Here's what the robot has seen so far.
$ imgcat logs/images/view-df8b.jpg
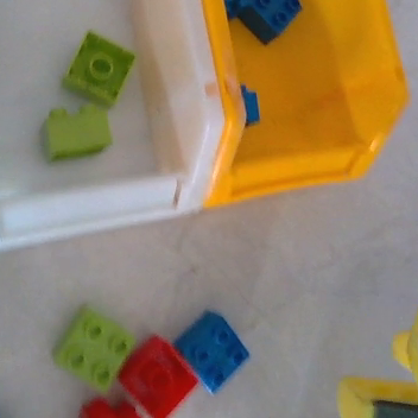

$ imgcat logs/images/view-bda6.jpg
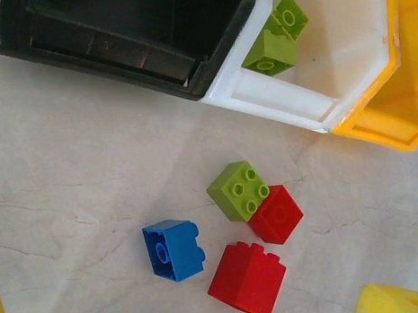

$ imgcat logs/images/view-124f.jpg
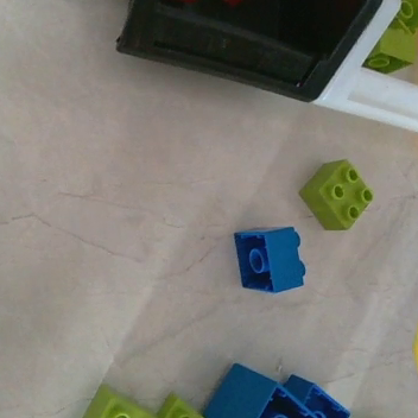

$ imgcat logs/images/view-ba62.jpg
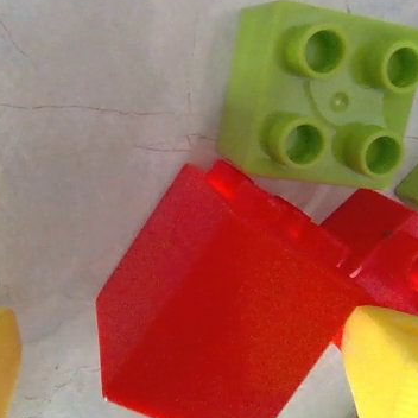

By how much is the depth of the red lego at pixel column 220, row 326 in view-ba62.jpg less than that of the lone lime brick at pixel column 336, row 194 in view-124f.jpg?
20 centimetres
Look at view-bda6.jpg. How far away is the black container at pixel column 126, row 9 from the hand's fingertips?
about 21 centimetres
